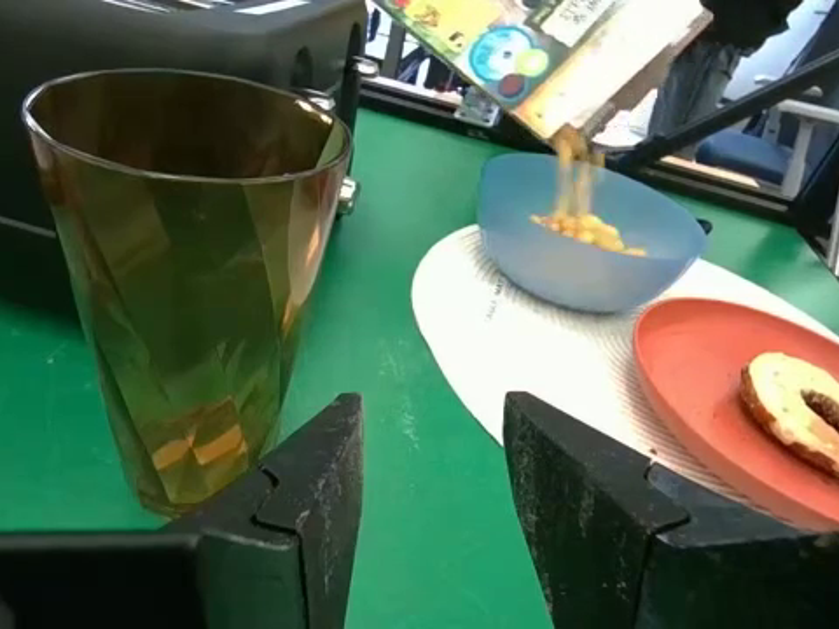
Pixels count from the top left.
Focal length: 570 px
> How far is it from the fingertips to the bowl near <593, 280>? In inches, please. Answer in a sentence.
Right now, the bowl is 11.9 inches from the gripper tips.
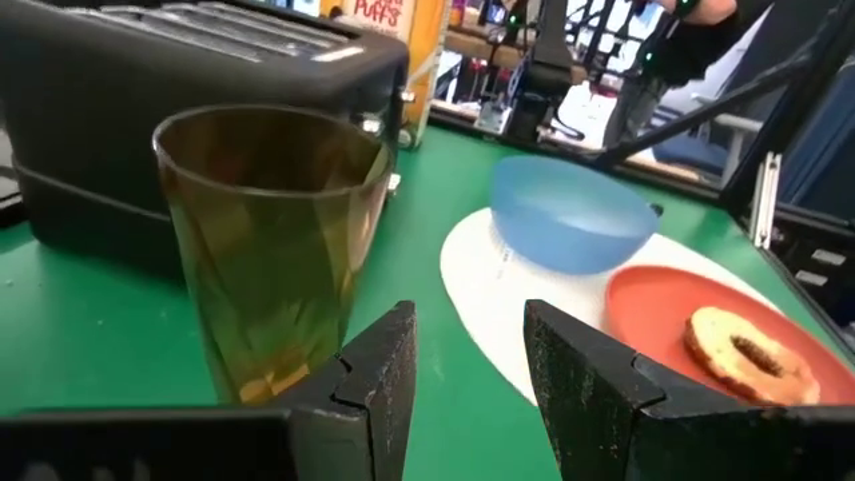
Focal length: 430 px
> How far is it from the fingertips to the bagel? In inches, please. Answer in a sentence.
Right now, the bagel is 13.9 inches from the gripper tips.
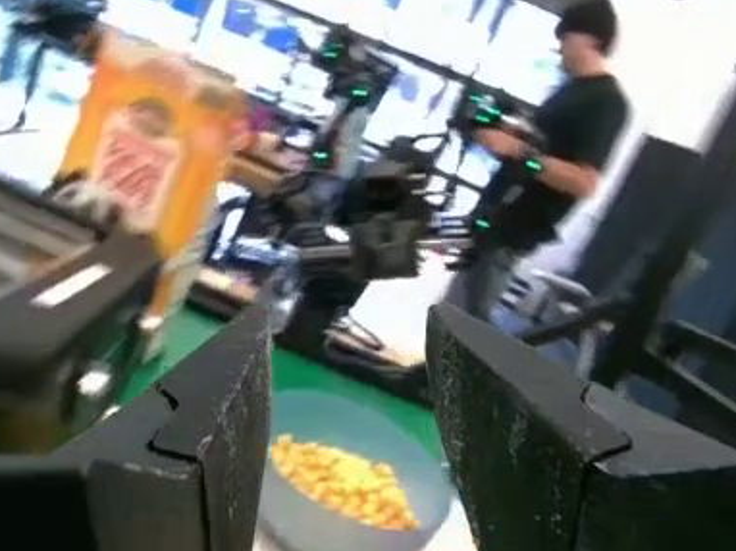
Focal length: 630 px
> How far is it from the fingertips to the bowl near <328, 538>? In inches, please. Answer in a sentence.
Right now, the bowl near <328, 538> is 14.7 inches from the gripper tips.
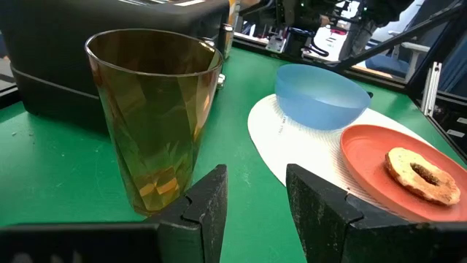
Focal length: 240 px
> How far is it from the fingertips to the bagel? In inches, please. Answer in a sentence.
Right now, the bagel is 13.5 inches from the gripper tips.
